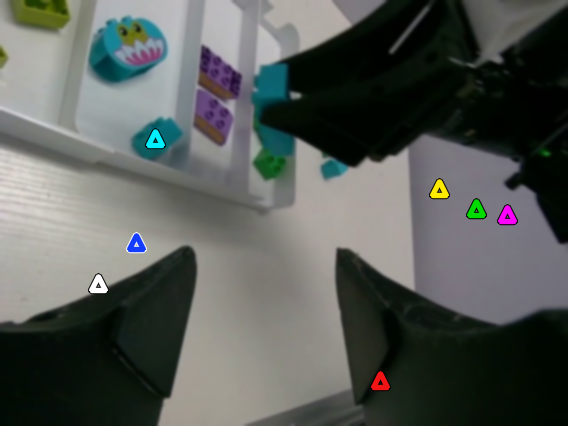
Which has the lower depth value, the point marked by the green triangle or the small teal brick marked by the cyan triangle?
the small teal brick marked by the cyan triangle
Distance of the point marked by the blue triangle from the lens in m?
0.317 meters
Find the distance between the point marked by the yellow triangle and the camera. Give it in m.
0.883 meters
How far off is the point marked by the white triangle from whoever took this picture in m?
0.288 meters
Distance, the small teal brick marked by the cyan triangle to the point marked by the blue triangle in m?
0.096 meters
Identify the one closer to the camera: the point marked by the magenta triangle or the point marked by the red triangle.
the point marked by the red triangle
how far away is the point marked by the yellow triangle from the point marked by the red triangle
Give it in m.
0.896 meters
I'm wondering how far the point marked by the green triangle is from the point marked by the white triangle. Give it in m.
0.820 meters
